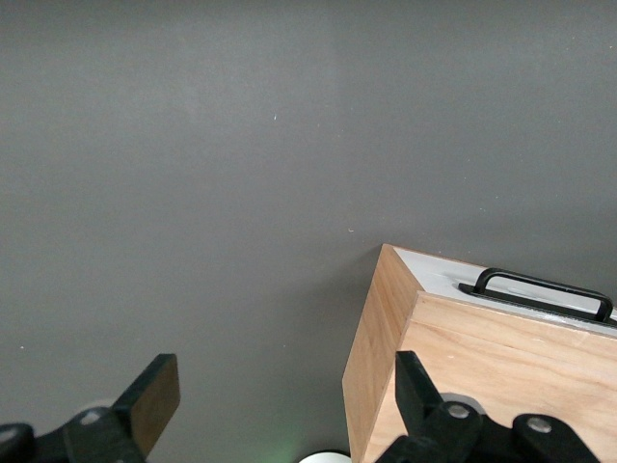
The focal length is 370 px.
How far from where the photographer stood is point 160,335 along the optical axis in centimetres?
63.9

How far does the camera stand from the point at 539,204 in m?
0.578

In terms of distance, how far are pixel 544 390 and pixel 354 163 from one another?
37.6 cm

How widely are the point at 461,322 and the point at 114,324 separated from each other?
0.555m

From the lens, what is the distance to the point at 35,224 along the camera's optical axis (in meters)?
0.593

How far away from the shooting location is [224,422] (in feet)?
2.230

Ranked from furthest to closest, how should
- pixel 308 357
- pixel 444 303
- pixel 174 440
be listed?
1. pixel 174 440
2. pixel 308 357
3. pixel 444 303

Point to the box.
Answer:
(482,375)

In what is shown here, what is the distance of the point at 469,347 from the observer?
1.315 feet

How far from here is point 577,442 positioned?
0.302 feet

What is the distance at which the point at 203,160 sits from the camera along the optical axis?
0.568 meters

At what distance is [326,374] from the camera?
654 mm

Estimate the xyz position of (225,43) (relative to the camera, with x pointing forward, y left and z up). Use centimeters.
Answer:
(52.8, 12.3, 27.3)

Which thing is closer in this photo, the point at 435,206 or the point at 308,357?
the point at 435,206

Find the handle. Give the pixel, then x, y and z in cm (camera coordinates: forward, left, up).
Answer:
(539, 289), at (47.0, -28.9, -6.9)

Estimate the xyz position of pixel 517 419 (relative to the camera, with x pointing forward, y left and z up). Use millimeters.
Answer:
(102, -57, -50)

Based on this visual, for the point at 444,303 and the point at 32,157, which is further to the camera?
the point at 32,157

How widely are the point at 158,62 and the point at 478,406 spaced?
0.602 metres

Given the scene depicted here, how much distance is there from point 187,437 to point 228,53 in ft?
2.178
